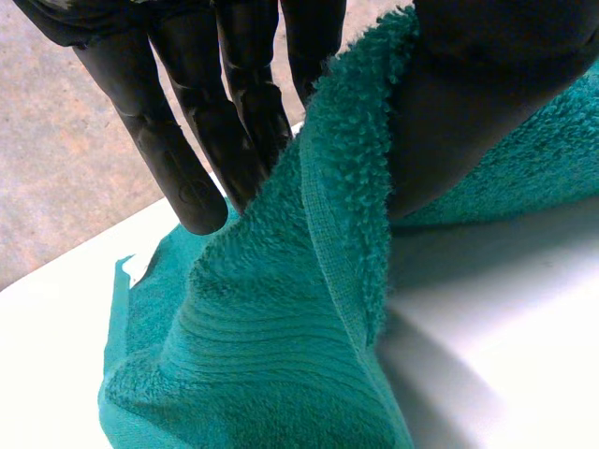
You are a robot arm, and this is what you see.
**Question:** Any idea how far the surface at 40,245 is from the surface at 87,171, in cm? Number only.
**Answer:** 15

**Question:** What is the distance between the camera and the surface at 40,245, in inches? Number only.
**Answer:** 24

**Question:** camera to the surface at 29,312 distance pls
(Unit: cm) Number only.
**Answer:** 46

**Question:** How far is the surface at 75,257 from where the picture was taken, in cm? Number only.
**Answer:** 58

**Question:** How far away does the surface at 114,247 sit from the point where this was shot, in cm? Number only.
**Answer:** 55

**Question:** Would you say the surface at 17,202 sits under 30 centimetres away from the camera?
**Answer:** nope

